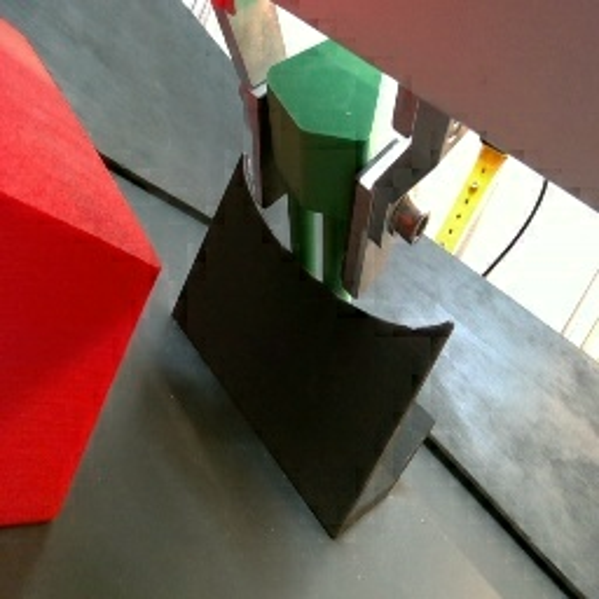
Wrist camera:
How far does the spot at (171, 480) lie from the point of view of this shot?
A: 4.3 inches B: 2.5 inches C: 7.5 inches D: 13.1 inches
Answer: A
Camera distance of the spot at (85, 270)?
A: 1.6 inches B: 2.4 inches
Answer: B
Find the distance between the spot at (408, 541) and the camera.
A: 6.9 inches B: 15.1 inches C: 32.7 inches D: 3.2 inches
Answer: A
